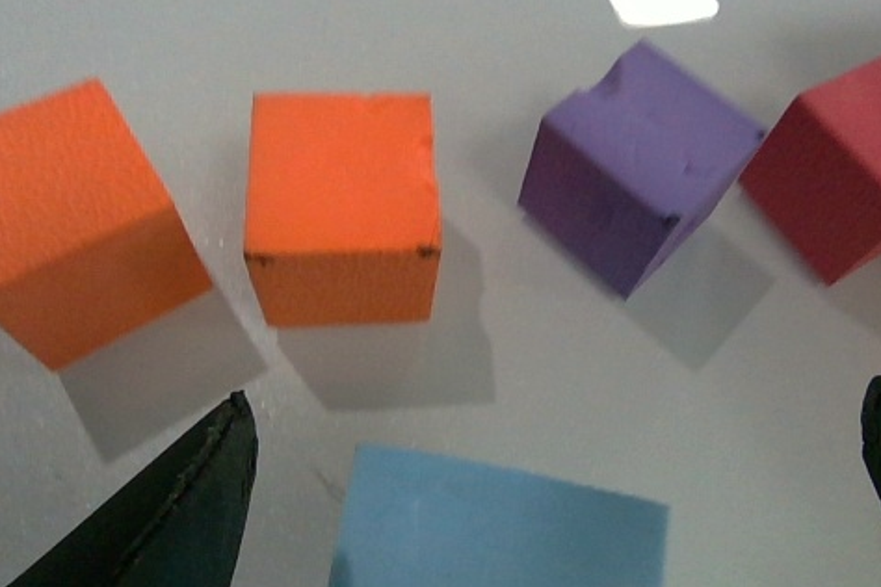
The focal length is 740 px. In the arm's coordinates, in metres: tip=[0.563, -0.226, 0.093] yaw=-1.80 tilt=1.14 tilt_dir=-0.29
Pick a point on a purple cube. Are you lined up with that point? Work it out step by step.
Purple cube: pixel (634, 158)
Where the gripper would land if lowered vertically: (487, 472)
Error right in the picture ~ 0.059 m
Error up in the picture ~ 0.122 m
Picture right, in the arm's axes = (cos(yaw), sin(yaw)) = (cos(-1.80), sin(-1.80)) = (-0.227, -0.974)
Picture up, in the arm's axes = (-sin(yaw), cos(yaw)) = (0.974, -0.227)
Move = error right * picture right + error up * picture up = 0.059 * (-0.227, -0.974) + 0.122 * (0.974, -0.227) = (0.105, -0.085) m
Target = tip + move = (0.563, -0.226) + (0.105, -0.085) = (0.668, -0.311) m
Distance to move = sqrt(0.105**2 + (-0.085)**2) = 0.135 m
Lined up (within 0.02 m)? 0.135 >= 0.02, so no
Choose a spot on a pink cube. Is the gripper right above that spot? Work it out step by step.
Pink cube: pixel (874, 149)
Where the gripper would land if lowered vertically: (487, 472)
Error right in the picture ~ 0.148 m
Error up in the picture ~ 0.134 m
Picture right, in the arm's axes = (cos(yaw), sin(yaw)) = (cos(-1.80), sin(-1.80)) = (-0.227, -0.974)
Picture up, in the arm's axes = (-sin(yaw), cos(yaw)) = (0.974, -0.227)
Move = error right * picture right + error up * picture up = 0.148 * (-0.227, -0.974) + 0.134 * (0.974, -0.227) = (0.097, -0.175) m
Target = tip + move = (0.563, -0.226) + (0.097, -0.175) = (0.660, -0.401) m
Distance to move = sqrt(0.097**2 + (-0.175)**2) = 0.200 m
Lined up (within 0.02 m)? 0.200 >= 0.02, so no
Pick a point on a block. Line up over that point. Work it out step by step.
Block: pixel (60, 227)
Where the gripper would land if lowered vertically: (487, 472)
Error right in the picture ~ -0.114 m
Error up in the picture ~ 0.079 m
Picture right, in the arm's axes = (cos(yaw), sin(yaw)) = (cos(-1.80), sin(-1.80)) = (-0.227, -0.974)
Picture up, in the arm's axes = (-sin(yaw), cos(yaw)) = (0.974, -0.227)
Move = error right * picture right + error up * picture up = -0.114 * (-0.227, -0.974) + 0.079 * (0.974, -0.227) = (0.103, 0.093) m
Target = tip + move = (0.563, -0.226) + (0.103, 0.093) = (0.666, -0.133) m
Distance to move = sqrt(0.103**2 + 0.093**2) = 0.139 m
Lined up already (within 0.02 m)? 0.139 >= 0.02, so no
